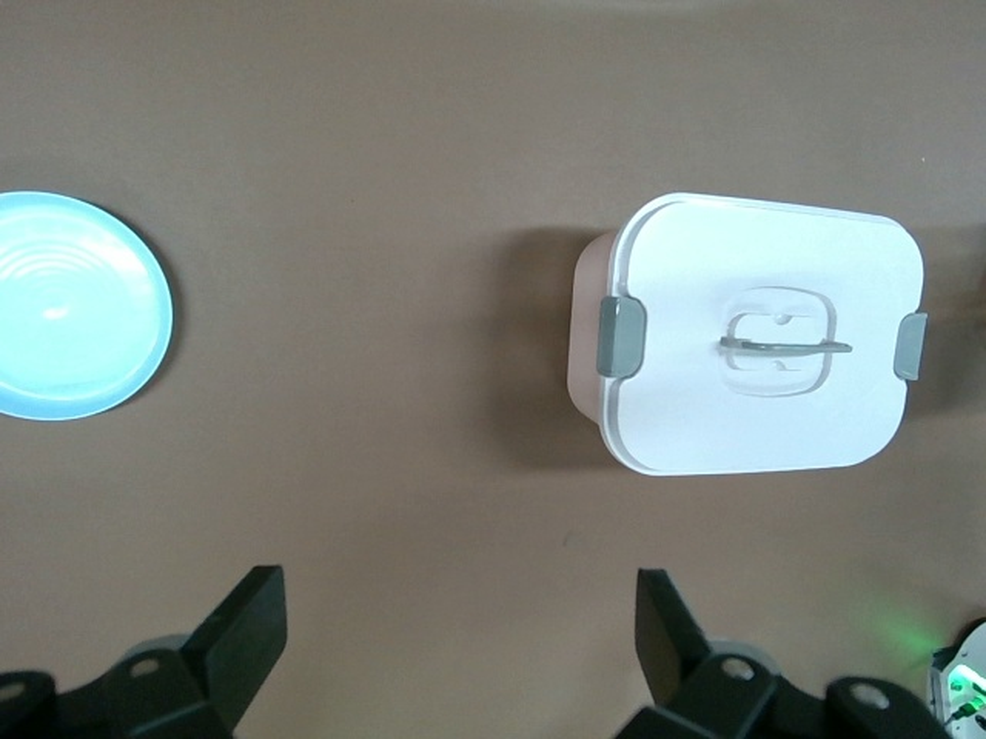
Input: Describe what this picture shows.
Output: A light blue plate and a white lidded box with grey latches sit on a plain brownish surface, with black gripper fingers at the bottom and part of a device with a green light in the corner.
Input: How far sideways must you move the gripper to be aligned with the white latched plastic box at column 763, row 330?
Output: For the white latched plastic box at column 763, row 330: 9.5 inches right.
Input: If the gripper moves 20 inches in the direction it points, is it still short of the white latched plastic box at column 763, row 330, or not?
Output: no
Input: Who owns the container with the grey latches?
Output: The photo can't tell me that
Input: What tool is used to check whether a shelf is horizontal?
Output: A spirit level
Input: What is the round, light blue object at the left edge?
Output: A plate or shallow dish
